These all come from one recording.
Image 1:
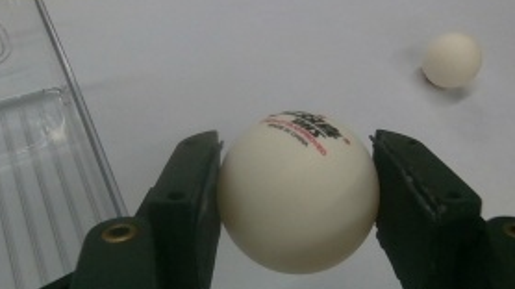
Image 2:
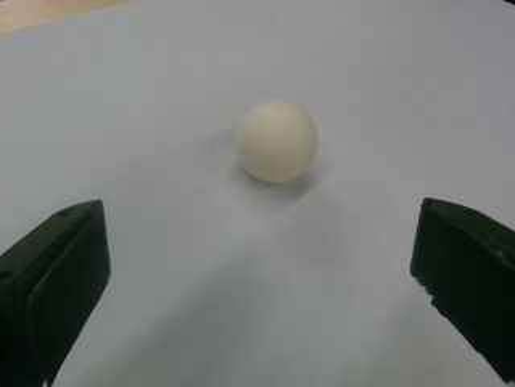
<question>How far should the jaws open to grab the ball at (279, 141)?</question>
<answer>3.8 cm</answer>
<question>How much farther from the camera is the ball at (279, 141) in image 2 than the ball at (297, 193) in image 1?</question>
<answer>8.3 cm</answer>
